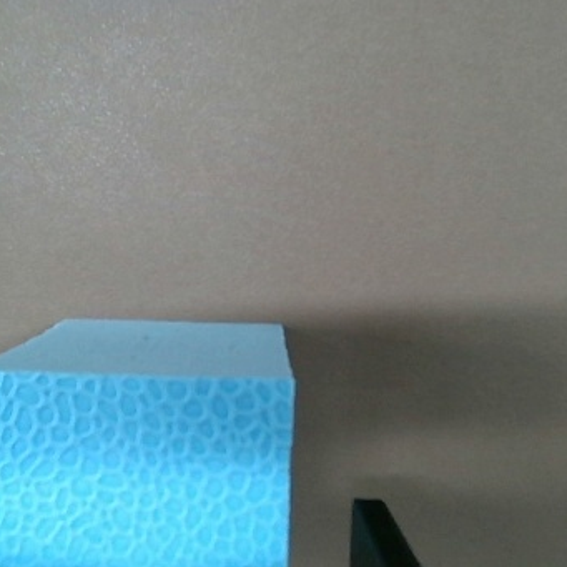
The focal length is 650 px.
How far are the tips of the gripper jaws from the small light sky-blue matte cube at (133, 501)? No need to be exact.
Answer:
Approx. 0.06 meters
